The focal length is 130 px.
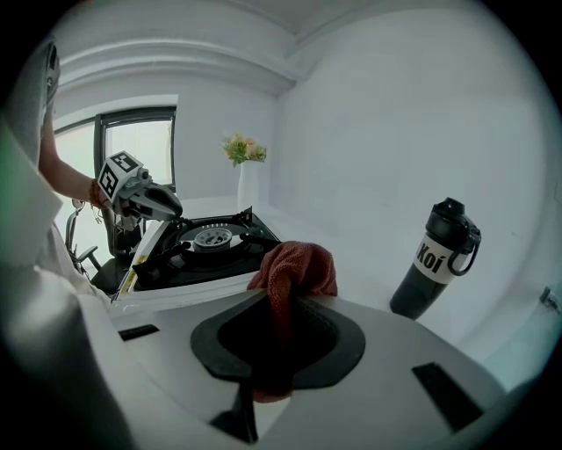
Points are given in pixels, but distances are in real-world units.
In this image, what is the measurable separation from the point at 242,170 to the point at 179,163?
3.231ft

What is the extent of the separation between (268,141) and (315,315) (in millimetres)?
1690

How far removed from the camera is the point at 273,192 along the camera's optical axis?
5.142ft

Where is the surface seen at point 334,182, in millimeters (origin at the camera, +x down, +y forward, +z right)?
(-306, 918, 390)

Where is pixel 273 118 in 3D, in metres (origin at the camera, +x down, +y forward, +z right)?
(-1.249, 1.324, -0.094)

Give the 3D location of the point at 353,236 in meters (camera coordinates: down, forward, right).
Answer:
(0.092, 0.855, 0.502)

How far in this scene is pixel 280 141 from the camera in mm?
1318

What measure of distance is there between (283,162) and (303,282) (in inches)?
56.13

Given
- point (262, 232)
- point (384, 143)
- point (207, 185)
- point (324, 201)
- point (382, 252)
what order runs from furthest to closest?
point (207, 185), point (324, 201), point (382, 252), point (384, 143), point (262, 232)

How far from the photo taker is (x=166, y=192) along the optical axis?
241 millimetres

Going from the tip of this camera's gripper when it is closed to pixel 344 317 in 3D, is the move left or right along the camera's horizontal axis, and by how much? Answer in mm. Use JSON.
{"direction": "right", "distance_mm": 41}

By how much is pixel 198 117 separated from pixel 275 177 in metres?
1.027

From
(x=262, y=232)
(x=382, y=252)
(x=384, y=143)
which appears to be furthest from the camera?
(x=382, y=252)

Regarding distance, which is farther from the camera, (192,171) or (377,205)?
(192,171)

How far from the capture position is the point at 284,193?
139.7 centimetres

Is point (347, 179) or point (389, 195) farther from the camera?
point (347, 179)

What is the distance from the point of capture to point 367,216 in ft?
2.483

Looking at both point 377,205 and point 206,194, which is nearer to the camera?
point 377,205

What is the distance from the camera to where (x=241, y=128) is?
1185 millimetres

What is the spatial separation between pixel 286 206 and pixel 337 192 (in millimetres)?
609

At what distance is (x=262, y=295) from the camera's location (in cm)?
9.1

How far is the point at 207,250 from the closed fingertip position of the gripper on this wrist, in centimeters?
13.1

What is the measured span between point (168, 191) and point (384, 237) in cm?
100.0

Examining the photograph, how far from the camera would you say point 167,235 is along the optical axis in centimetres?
21.4

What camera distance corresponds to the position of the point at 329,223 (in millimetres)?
1005

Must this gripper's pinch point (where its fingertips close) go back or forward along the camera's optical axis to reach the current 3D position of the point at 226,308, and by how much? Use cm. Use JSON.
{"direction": "back", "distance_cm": 3.8}

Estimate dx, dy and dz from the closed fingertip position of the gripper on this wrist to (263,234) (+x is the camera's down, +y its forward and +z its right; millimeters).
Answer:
(-33, 143, -26)
